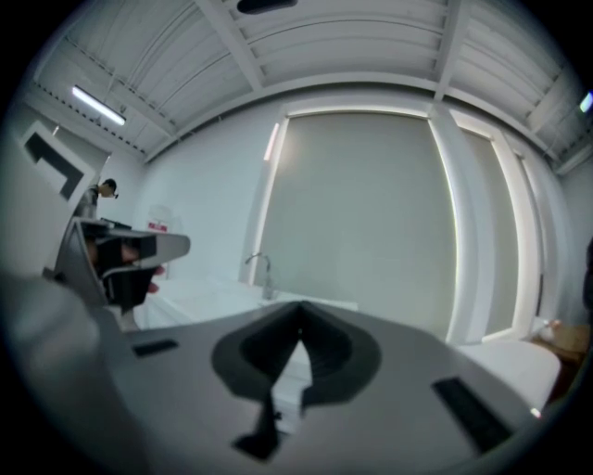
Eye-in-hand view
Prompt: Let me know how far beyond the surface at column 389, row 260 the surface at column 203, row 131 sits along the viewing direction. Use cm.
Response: 76.4 centimeters

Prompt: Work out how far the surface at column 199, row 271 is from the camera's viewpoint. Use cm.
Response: 100.3 centimeters

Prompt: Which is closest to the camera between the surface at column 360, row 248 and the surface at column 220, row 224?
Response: the surface at column 360, row 248

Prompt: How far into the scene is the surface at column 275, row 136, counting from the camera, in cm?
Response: 113.9 centimeters

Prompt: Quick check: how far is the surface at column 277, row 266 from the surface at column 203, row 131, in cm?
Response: 227.0 centimeters

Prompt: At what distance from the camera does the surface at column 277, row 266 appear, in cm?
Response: 99.9 centimeters

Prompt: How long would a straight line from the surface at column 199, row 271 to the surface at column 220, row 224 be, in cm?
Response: 43.3 centimeters

